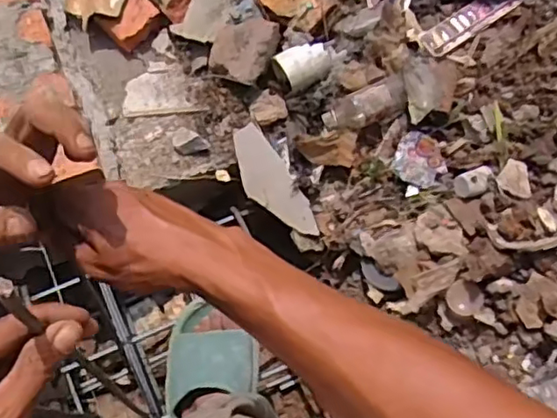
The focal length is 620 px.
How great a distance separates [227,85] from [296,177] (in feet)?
0.62

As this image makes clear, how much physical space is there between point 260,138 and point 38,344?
62.0 cm

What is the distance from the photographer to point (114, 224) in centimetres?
41.1

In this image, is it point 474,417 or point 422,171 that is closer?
point 474,417

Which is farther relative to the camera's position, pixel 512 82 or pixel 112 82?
pixel 112 82

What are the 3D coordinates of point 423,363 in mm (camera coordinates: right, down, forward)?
(76, 81, 329)

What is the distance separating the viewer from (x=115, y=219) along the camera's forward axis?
0.41 m

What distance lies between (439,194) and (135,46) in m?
0.53

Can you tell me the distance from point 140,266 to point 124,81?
0.65 metres

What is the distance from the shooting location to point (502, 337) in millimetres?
777

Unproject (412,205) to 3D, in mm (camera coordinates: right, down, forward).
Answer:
(186, -6, 868)

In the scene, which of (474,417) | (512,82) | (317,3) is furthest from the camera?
(317,3)

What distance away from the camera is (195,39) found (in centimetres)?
96.6

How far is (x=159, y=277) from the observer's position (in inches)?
15.96

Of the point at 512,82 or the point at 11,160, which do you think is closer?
the point at 11,160

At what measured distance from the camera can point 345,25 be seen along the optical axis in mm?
935

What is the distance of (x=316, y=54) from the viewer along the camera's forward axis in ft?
2.97

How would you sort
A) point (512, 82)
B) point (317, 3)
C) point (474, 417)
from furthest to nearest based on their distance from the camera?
point (317, 3) → point (512, 82) → point (474, 417)

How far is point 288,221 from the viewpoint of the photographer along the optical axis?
925mm

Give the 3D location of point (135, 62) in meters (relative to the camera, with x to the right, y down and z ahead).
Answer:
(-0.232, -0.237, 1.003)

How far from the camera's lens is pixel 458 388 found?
0.32 meters

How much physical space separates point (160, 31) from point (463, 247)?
588 mm

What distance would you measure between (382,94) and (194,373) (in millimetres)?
456
